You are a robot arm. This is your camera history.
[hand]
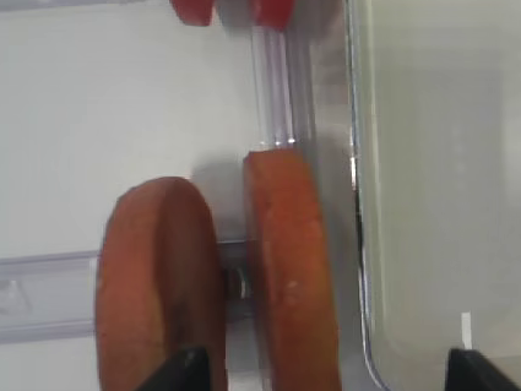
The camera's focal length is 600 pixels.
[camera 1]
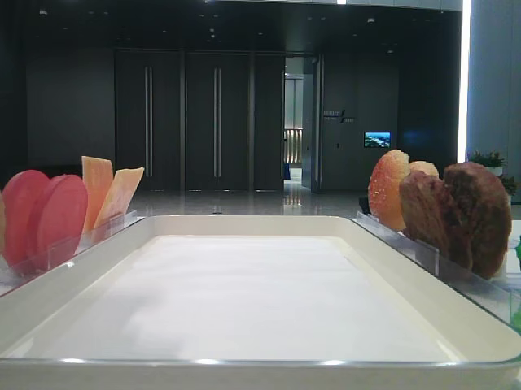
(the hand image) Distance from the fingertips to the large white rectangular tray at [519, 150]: 15.4 centimetres.
